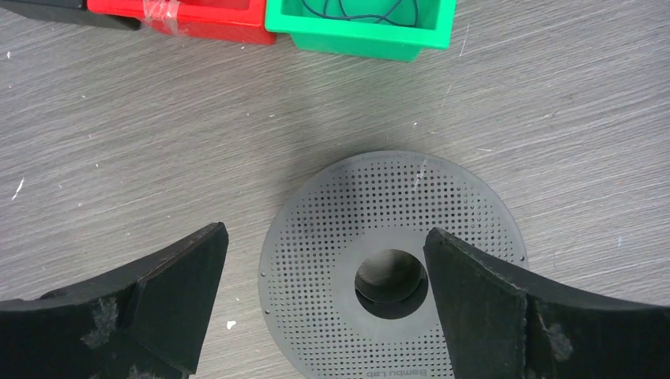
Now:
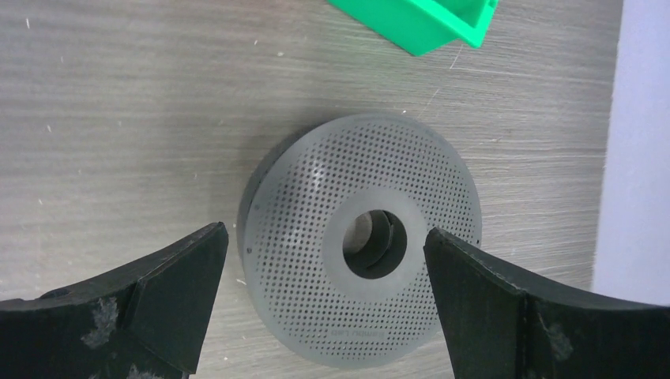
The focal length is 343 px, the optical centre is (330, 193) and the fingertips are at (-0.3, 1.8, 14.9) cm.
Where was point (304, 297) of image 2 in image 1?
[329, 345]
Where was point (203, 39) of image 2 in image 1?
[206, 130]
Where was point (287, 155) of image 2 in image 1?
[280, 216]
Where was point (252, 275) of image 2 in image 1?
[276, 332]
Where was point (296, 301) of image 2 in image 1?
[323, 349]
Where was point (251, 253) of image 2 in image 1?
[270, 314]
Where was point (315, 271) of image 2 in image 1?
[333, 320]
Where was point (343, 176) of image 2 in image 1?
[337, 227]
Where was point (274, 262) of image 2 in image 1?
[292, 319]
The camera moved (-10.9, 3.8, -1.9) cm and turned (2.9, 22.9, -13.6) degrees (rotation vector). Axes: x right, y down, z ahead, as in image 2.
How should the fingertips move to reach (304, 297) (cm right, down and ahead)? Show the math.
Match in image 1: (329, 345)
Lens distortion: small
Corrected for the turn = (329, 345) rotated by (-2.9, -22.9, 13.6) degrees = (138, 362)
Parallax in x = 138 - 304 = -166 px
Pixels from centre = 138 - 330 = -192 px
Depth = (focal length · move right - pixels from centre · move ahead) / parallax = (343 · (-10.9) - (-192) · (-1.9)) / (-166) = (-3738.7 - 364.8) / (-166) = -4103.5 / (-166) = 24.7 cm
Right of the camera = (x - centre x) · depth / focal length = (304 - 330) · 24.7 / 343 = -1.9 cm
Down from the camera = (y - centre y) · depth / focal length = (297 - 193) · 24.7 / 343 = 7.5 cm
From the fingertips = (right, down, depth) - fingertips = (-1.9, 7.5, 24.7) - (-0.3, 1.8, 14.9) = (-1.6, 5.7, 9.8) cm
Between the fingers? no
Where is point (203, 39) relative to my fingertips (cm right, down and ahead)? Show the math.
Match in image 1: (206, 130)
Lens distortion: small
Corrected for the turn = (206, 130) rotated by (-2.9, -22.9, 13.6) degrees = (41, 81)
Parallax in x = 41 - 203 = -162 px
Pixels from centre = 41 - 330 = -289 px
Depth = (focal length · move right - pixels from centre · move ahead) / parallax = (343 · (-10.9) - (-289) · (-1.9)) / (-162) = (-3738.7 - 549.1) / (-162) = -4287.8 / (-162) = 26.5 cm
Right of the camera = (x - centre x) · depth / focal length = (203 - 330) · 26.5 / 343 = -9.8 cm
Down from the camera = (y - centre y) · depth / focal length = (39 - 193) · 26.5 / 343 = -11.9 cm
From the fingertips = (right, down, depth) - fingertips = (-9.8, -11.9, 26.5) - (-0.3, 1.8, 14.9) = (-9.5, -13.7, 11.6) cm
Between the fingers? no
